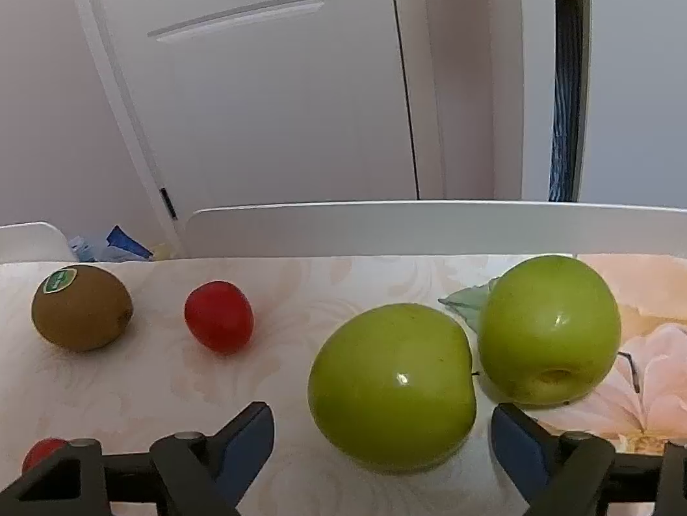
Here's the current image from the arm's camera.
Does nudging the small red fruit at 218,315 on its left side, as the camera sees it, move it farther or closer, relative to the kiwi?

Farther.

In a horizontally flipped print of this photo, which half, left or right, should you tell a friend to check for the kiwi?

Right.

